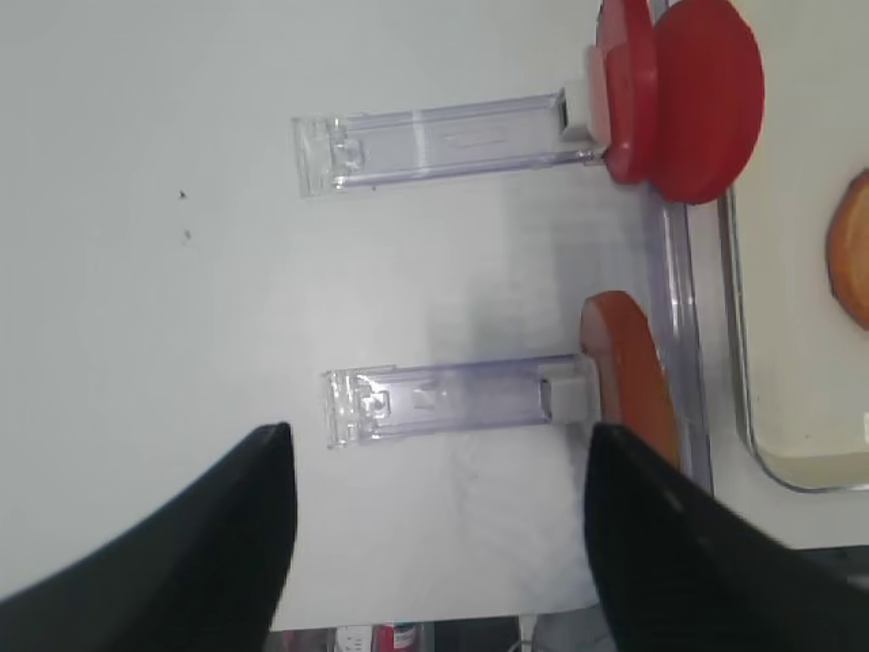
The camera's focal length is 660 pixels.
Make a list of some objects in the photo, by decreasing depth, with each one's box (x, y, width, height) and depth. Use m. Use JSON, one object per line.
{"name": "clear plastic rail", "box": [323, 356, 276, 91], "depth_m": 0.336}
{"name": "clear plastic rail", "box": [293, 92, 310, 105], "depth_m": 0.335}
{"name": "beige plastic tray", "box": [728, 0, 141, 490], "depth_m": 0.326}
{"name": "red disc", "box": [596, 0, 63, 183], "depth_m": 0.257}
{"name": "red disc", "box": [649, 0, 115, 202], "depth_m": 0.253}
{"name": "orange-brown disc", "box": [580, 291, 99, 175], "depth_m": 0.233}

